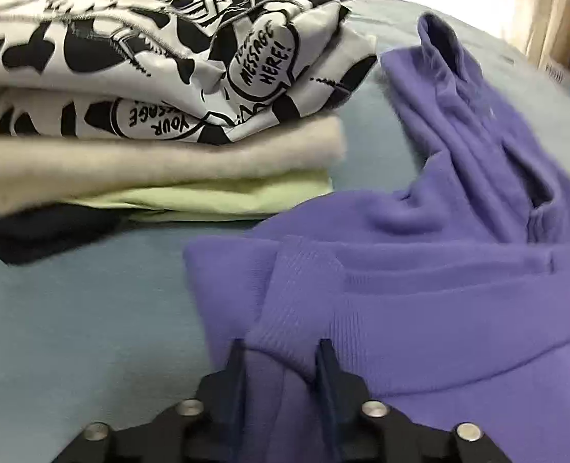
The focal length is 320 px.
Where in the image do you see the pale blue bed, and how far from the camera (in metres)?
(23,332), 0.137 metres

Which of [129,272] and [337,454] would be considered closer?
[337,454]

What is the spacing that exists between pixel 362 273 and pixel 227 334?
0.072 meters

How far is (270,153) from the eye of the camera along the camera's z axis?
0.170m

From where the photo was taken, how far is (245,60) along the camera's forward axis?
0.452 ft

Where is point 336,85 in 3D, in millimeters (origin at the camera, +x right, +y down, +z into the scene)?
(27, -78, 152)

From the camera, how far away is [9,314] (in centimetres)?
14.3

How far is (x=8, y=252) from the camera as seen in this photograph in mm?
166

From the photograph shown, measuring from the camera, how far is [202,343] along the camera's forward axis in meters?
0.147

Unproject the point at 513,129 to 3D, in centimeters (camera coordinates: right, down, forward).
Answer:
(25.1, -12.2, 26.9)

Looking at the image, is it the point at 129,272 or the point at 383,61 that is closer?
the point at 129,272

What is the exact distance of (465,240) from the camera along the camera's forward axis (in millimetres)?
182

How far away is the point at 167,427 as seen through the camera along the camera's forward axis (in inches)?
2.52

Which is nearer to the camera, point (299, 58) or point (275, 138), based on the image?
point (299, 58)

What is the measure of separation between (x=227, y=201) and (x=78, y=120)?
10.0 cm

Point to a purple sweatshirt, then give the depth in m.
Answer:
[457, 281], 0.154 m

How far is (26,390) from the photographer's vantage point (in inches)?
4.52

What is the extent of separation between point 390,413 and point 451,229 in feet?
0.496

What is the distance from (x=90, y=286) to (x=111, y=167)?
7.3cm
